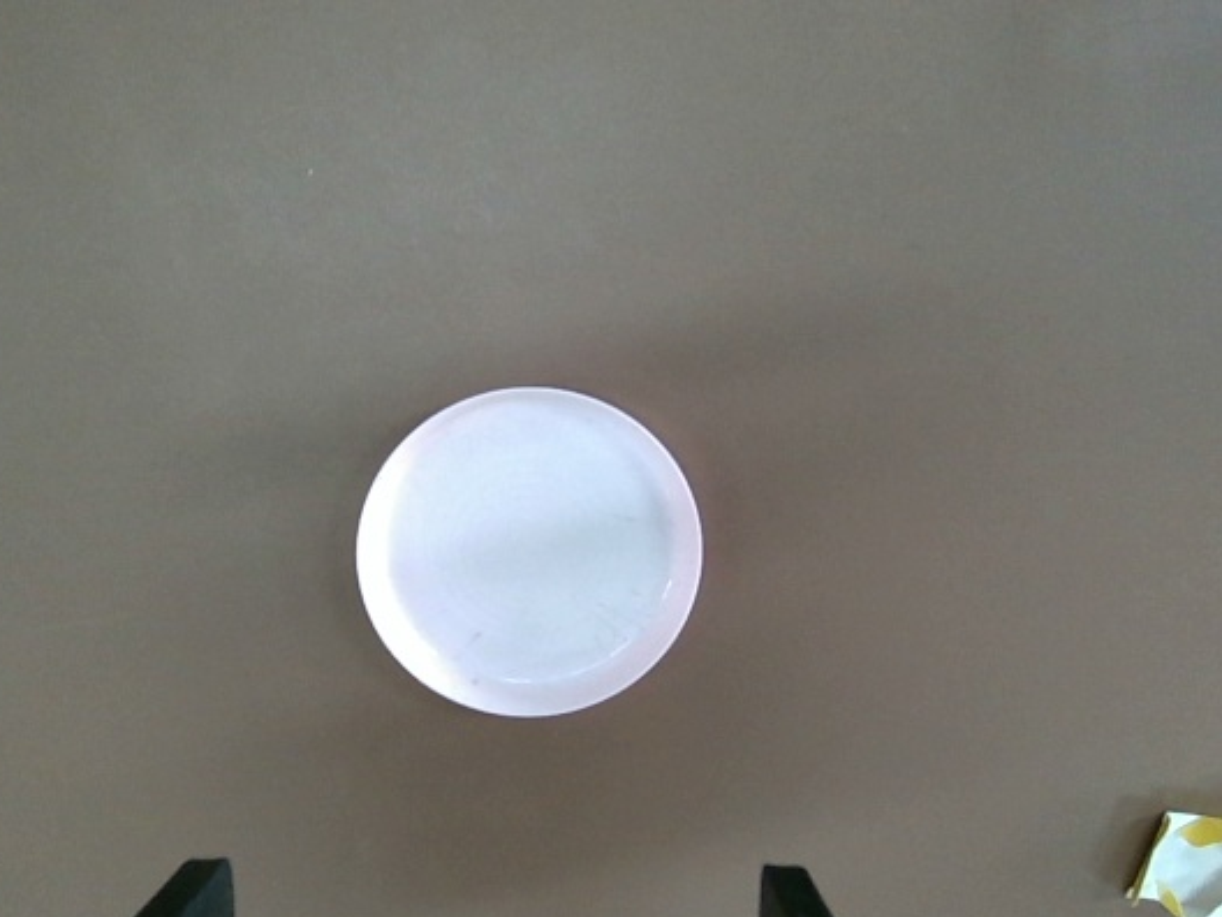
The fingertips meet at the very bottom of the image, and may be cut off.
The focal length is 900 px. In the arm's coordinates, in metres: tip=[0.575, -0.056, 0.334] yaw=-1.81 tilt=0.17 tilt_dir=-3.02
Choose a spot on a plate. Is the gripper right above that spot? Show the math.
Plate: at (528, 531)
Spot straight below the gripper: (498, 502)
Error right in the picture ≈ 0.015 m
Error up in the picture ≈ -0.017 m
Picture right, in the arm's axes = (cos(yaw), sin(yaw)) = (cos(-1.81), sin(-1.81)) = (-0.237, -0.972)
Picture up, in the arm's axes = (-sin(yaw), cos(yaw)) = (0.972, -0.237)
Move = error right × picture right + error up × picture up = 0.015 × (-0.237, -0.972) + (-0.017) × (0.972, -0.237) = (-0.020, -0.011) m
Target = tip + move = (0.575, -0.056) + (-0.020, -0.011) = (0.555, -0.067) m
Length of the move = √((-0.020)² + (-0.011)²) = 0.023 m
Lined up (within 0.02 m)? 0.023 ≥ 0.02, so no
